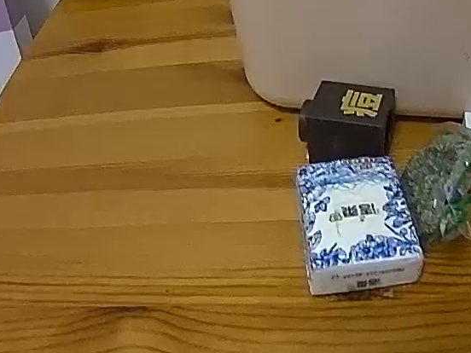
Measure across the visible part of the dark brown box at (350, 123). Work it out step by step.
True span ~ 4.5 cm
Edge pixels: (299, 120), (391, 126)
Span in the image = sqrt((391 - 299)**2 + (126 - 120)**2) = 92 px
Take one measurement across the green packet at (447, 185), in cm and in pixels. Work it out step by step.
True span ~ 4.6 cm
Edge pixels: (433, 138), (464, 237)
Span in the image = sqrt((464 - 433)**2 + (237 - 138)**2) = 104 px
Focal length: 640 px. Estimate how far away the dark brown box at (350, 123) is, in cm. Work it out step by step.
Distance = focal length * true span / span in the image = 640 * 4.5 / 92 = 31.3 cm
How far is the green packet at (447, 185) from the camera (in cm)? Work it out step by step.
Distance = focal length * true span / span in the image = 640 * 4.6 / 104 = 28.3 cm
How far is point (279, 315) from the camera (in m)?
0.267
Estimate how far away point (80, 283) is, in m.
0.284
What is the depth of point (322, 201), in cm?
27.9
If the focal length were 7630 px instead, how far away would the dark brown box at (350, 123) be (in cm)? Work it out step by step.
Distance = focal length * true span / span in the image = 7630 * 4.5 / 92 = 373.2 cm
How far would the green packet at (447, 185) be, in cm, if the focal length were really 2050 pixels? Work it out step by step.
Distance = focal length * true span / span in the image = 2050 * 4.6 / 104 = 90.7 cm
